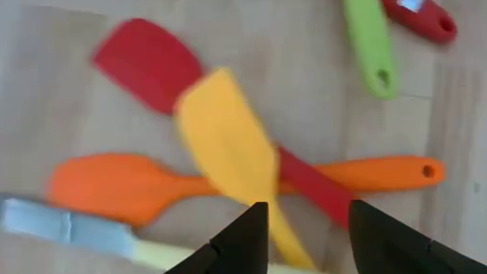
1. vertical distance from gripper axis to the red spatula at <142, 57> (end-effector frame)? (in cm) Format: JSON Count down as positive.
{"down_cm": -4.7}
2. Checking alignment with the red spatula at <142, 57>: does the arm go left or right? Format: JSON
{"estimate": "left"}
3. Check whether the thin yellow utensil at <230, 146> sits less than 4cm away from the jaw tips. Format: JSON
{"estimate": false}
